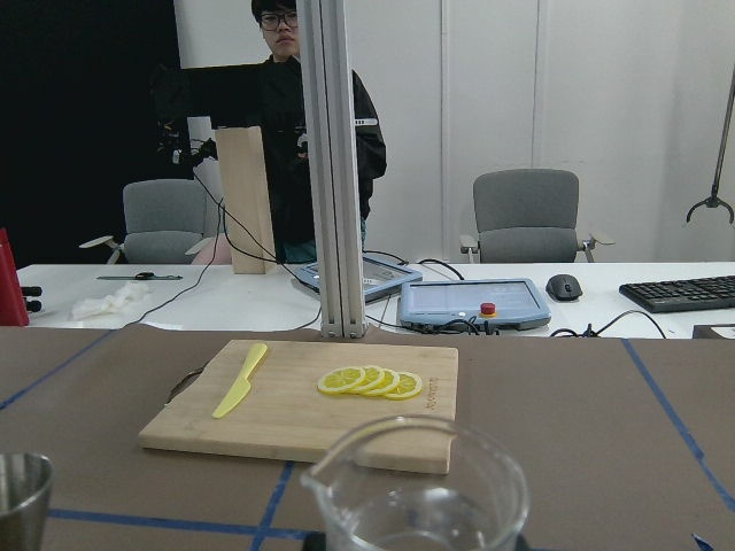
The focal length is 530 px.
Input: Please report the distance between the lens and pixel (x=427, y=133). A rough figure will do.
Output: Pixel (x=427, y=133) appears at a camera distance of 254 cm.
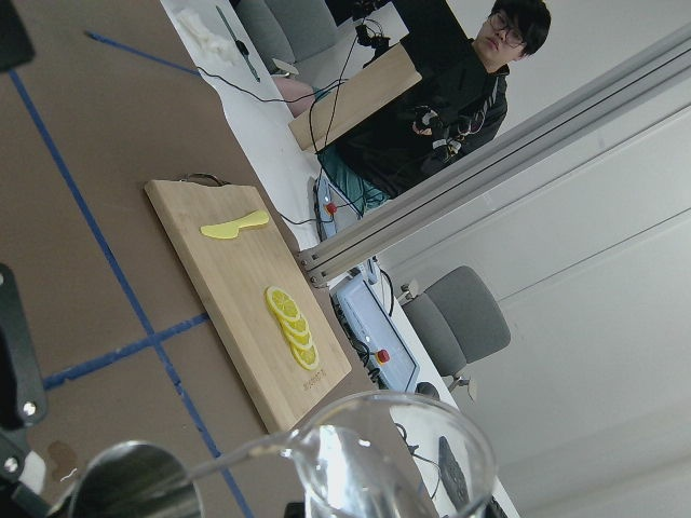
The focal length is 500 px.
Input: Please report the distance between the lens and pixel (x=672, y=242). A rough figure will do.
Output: Pixel (x=672, y=242) appears at a camera distance of 235 cm.
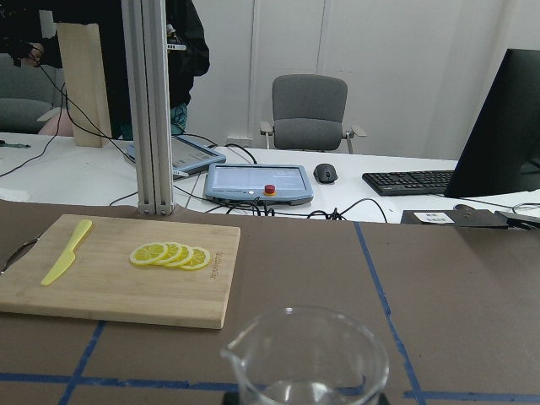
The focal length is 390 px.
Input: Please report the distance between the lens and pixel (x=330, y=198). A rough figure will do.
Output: Pixel (x=330, y=198) appears at a camera distance of 112 cm.
